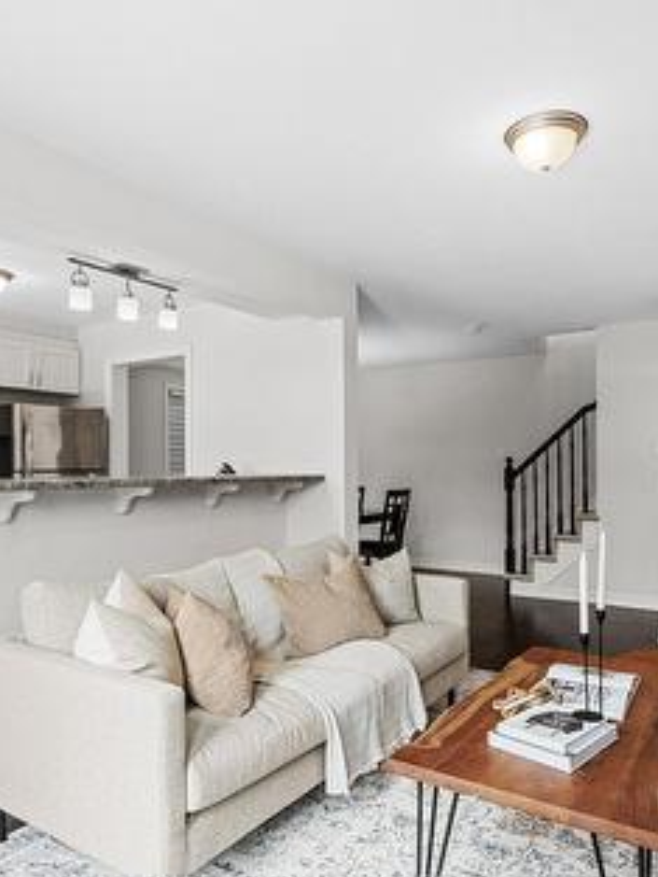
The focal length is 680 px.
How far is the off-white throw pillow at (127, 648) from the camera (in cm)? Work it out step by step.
Opposite edges: (75, 635), (183, 675)
True size ≈ 35.0 cm
Size in pixels = √((183 - 75)² + (675 - 635)²) = 115 px
Depth = focal length × true size / size in pixels = 680 × 35.0 / 115 = 207.0 cm
